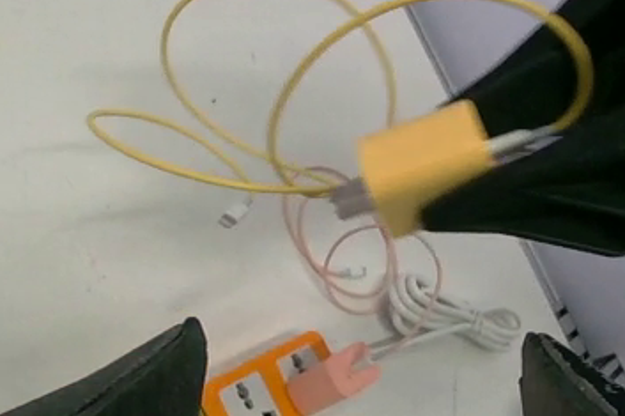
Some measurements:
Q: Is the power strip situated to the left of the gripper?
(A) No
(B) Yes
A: B
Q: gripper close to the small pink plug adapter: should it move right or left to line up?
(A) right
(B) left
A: B
